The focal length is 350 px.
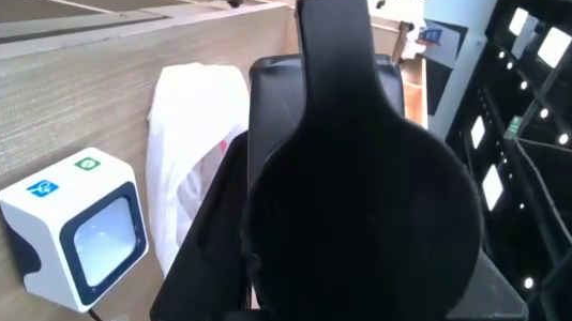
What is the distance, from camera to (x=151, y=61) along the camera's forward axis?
14.66 inches

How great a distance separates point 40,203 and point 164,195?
0.504 ft

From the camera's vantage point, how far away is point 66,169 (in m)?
0.282

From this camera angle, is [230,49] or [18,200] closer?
[18,200]

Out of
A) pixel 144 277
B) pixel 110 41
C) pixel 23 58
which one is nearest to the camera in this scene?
pixel 23 58

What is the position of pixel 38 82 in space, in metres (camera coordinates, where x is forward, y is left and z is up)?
(0.257, 0.186, 0.058)

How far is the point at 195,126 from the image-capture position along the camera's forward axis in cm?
37.8

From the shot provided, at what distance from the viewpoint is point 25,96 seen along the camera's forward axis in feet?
0.823

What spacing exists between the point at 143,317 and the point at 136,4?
0.697 metres

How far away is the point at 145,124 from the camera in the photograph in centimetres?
39.6

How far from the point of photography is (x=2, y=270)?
0.918 ft

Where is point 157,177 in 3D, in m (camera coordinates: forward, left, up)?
(0.397, 0.146, -0.019)

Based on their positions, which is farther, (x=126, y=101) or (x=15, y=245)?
(x=126, y=101)

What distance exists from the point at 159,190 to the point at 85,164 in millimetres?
116

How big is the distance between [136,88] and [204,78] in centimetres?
7.1

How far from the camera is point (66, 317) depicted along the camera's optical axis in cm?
37.4

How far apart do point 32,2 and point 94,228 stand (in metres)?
0.551

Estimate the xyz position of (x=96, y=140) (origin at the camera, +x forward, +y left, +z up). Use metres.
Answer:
(0.332, 0.181, 0.019)

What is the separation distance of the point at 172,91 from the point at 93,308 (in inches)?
11.02

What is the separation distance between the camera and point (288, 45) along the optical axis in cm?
81.3

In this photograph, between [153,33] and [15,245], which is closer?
[15,245]

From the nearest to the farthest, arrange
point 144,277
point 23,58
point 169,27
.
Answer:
point 23,58, point 169,27, point 144,277

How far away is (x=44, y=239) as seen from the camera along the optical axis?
26.1 cm
